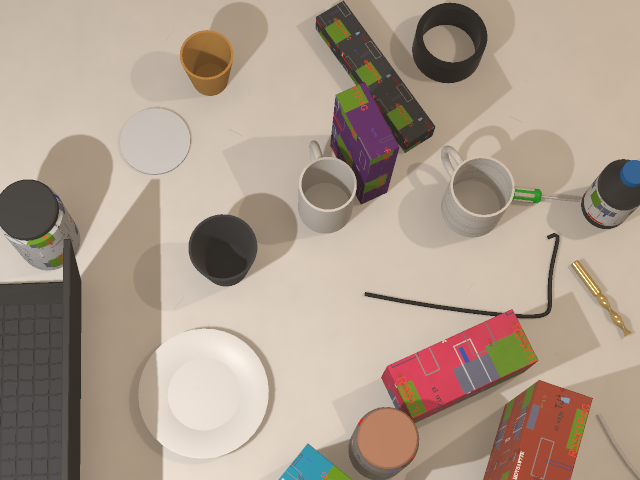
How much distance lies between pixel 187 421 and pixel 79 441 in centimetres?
13.0

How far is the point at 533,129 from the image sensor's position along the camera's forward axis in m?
1.554

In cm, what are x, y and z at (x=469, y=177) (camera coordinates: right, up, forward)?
(19.2, 8.0, 151.6)

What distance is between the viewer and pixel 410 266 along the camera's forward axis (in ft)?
4.921

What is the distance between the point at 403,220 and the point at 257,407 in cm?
30.4

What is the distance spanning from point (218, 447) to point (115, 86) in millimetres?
494

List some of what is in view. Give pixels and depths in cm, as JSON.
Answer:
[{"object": "box", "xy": [376, 75], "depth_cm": 152.8}, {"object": "mug", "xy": [475, 192], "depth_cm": 152.4}]

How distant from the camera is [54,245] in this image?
4.582 ft

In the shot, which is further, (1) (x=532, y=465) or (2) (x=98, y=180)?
(2) (x=98, y=180)

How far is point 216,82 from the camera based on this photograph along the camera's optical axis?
1.498 metres

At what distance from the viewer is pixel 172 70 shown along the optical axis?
1.562m

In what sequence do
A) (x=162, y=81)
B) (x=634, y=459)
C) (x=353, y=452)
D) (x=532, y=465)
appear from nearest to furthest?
(x=532, y=465), (x=353, y=452), (x=634, y=459), (x=162, y=81)

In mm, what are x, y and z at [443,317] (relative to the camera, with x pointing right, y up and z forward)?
(155, -97, 1483)

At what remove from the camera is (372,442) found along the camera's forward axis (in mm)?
1296

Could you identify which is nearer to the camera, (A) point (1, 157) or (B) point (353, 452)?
(B) point (353, 452)

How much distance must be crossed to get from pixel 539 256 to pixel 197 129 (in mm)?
472

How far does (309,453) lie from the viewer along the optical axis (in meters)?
1.309

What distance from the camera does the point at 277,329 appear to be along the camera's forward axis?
1473 millimetres
